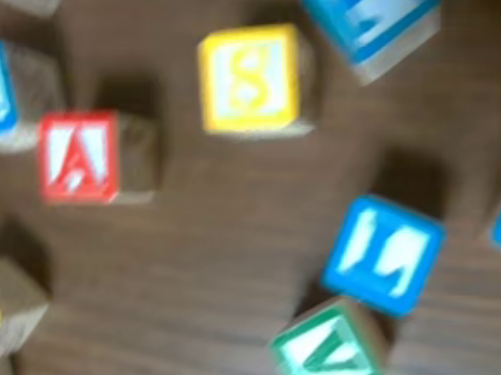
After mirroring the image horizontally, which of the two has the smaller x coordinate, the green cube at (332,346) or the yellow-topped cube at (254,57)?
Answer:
the green cube
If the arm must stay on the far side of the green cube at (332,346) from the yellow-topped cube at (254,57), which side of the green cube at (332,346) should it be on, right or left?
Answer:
right
